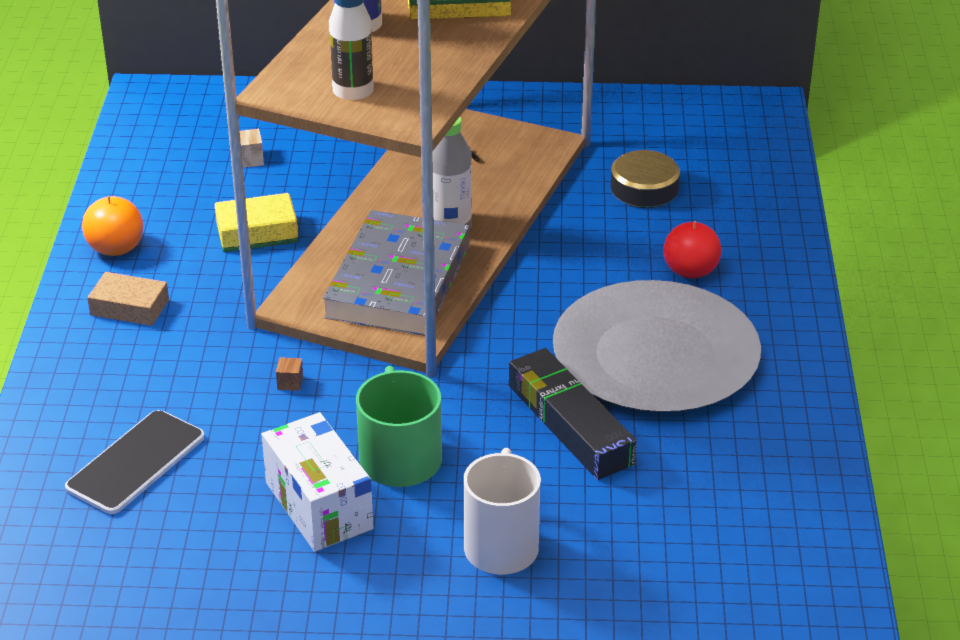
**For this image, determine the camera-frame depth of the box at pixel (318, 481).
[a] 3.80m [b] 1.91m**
[b] 1.91m

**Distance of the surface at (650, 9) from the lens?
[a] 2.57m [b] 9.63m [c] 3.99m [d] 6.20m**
[a] 2.57m

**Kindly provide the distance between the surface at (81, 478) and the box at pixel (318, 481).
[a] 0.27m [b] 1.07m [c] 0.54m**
[a] 0.27m

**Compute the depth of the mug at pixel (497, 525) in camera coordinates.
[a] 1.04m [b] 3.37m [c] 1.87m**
[c] 1.87m

